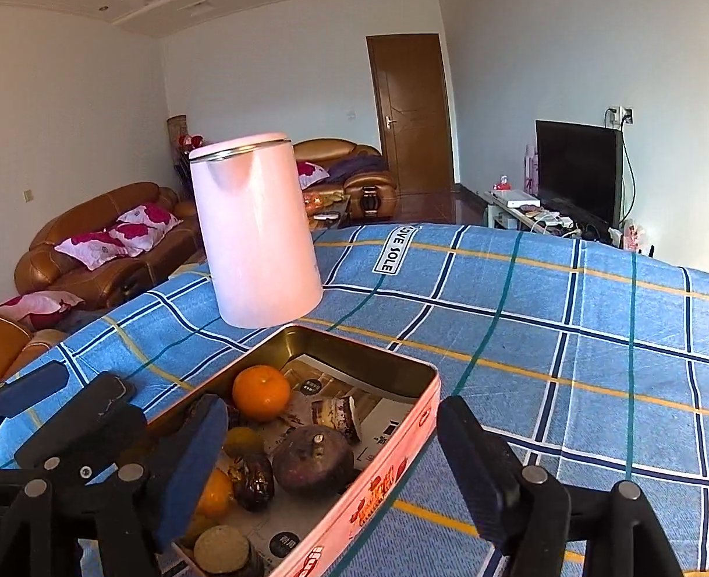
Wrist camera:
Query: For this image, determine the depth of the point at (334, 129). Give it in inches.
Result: 157.0 inches.
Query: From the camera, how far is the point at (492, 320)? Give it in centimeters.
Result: 35.8 centimeters.
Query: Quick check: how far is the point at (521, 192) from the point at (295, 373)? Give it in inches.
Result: 90.3 inches.
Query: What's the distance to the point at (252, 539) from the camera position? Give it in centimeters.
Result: 17.3 centimeters.
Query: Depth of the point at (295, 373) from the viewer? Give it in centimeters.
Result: 31.6 centimeters.
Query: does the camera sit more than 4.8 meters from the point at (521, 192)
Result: No.
